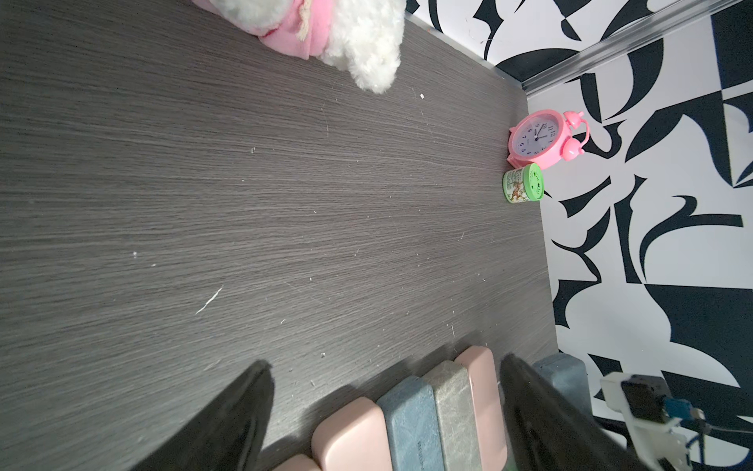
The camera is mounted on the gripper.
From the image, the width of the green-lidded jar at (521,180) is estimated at 8 centimeters.
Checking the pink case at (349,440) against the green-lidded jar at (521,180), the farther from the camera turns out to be the green-lidded jar.
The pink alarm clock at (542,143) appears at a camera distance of 51 centimeters.
